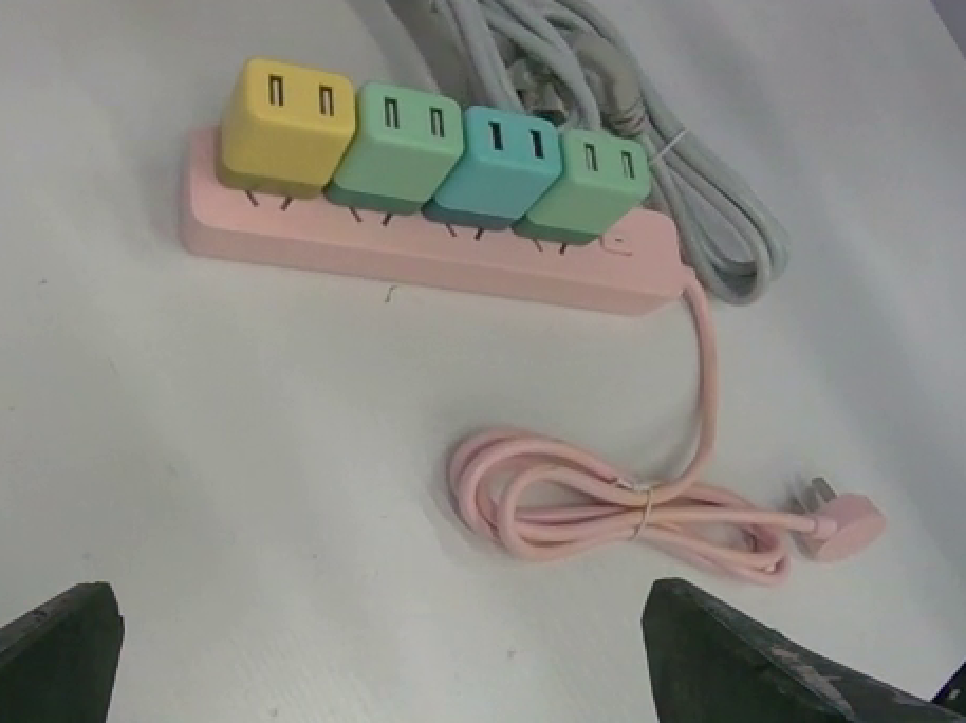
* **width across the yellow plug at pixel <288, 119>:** 43 mm
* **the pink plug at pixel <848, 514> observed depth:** 425 mm
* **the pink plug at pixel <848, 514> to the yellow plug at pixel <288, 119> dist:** 308 mm
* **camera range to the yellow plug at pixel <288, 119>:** 306 mm
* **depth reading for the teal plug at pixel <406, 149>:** 324 mm
